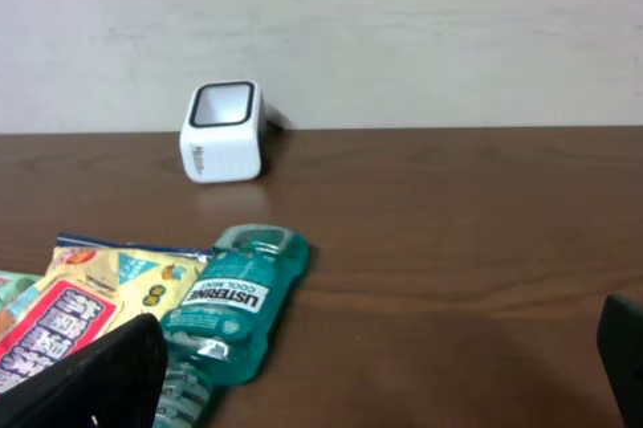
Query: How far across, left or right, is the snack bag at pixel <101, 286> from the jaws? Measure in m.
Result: Around 0.19 meters to the left.
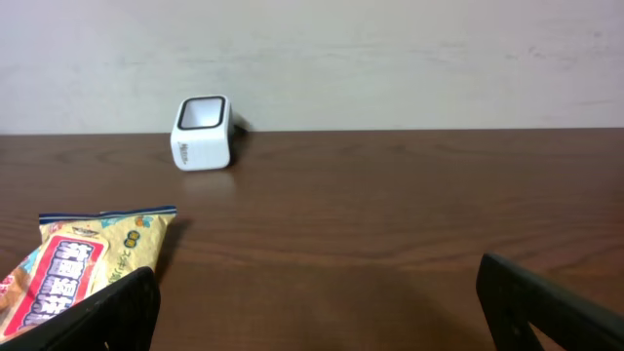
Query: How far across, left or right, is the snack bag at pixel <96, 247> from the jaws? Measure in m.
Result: Around 0.20 meters to the left.
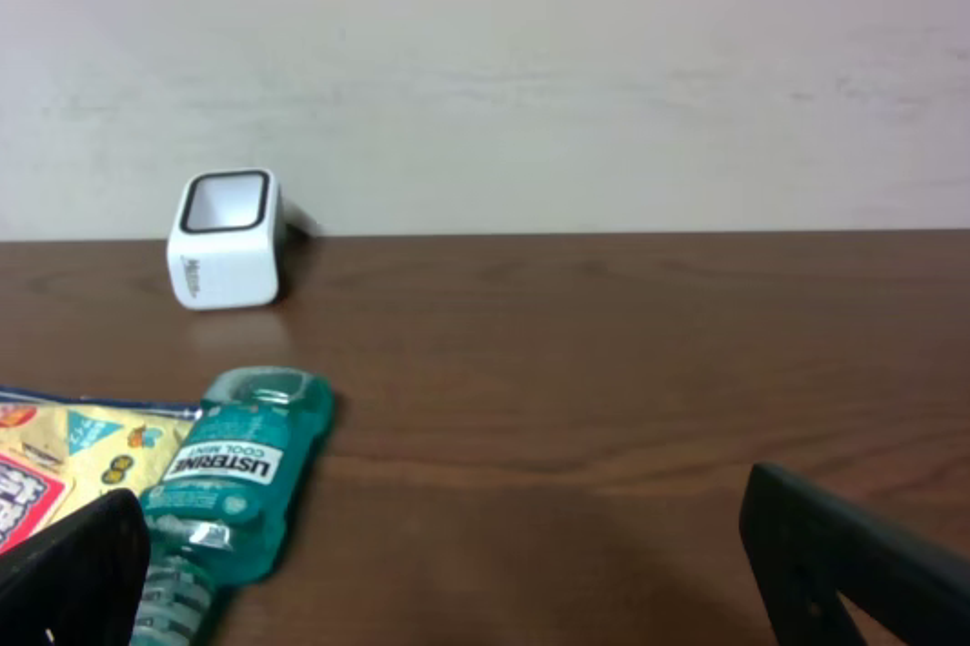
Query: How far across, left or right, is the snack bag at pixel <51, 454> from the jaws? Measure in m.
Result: Around 0.20 meters to the left.
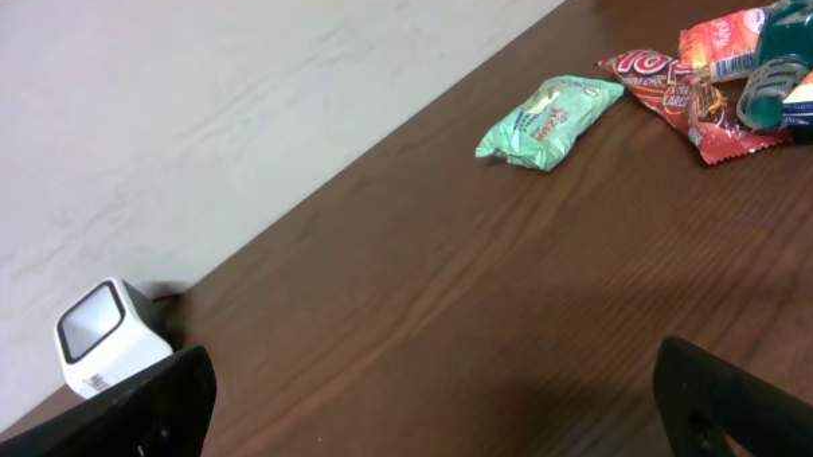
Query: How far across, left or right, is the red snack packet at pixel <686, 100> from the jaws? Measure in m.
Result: Around 0.20 meters to the right.
